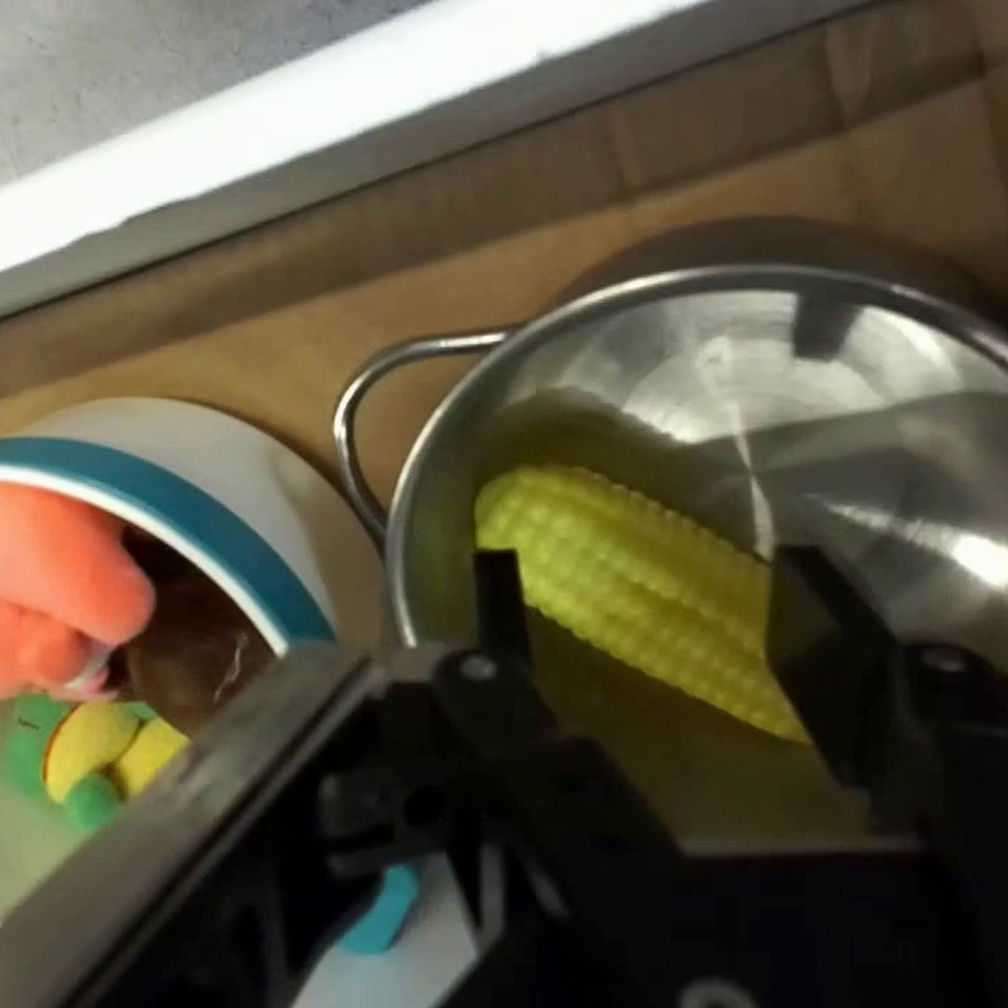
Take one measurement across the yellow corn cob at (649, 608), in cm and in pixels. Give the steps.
Physical span ≈ 3.1 cm
Edges: (621, 662), (695, 521)
Span in pixels = √((695 - 621)² + (662 - 521)²) = 159 px
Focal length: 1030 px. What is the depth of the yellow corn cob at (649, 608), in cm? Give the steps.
Depth = focal length × physical span / span in pixels = 1030 × 3.1 / 159 = 20.1 cm
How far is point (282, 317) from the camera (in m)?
0.230
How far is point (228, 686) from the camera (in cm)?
21.7
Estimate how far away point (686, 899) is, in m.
0.077
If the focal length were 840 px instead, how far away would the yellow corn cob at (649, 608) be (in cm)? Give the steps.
Depth = focal length × physical span / span in pixels = 840 × 3.1 / 159 = 16.4 cm
